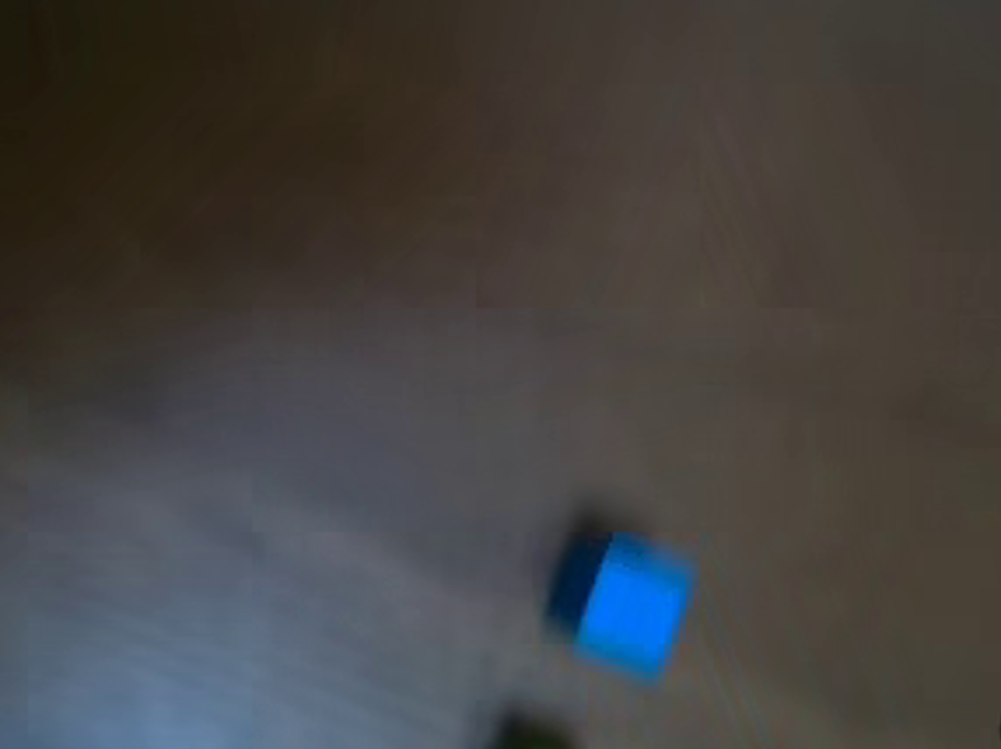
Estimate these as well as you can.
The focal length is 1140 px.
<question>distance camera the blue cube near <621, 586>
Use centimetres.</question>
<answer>30.3</answer>
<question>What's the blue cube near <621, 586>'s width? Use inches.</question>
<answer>1.3</answer>
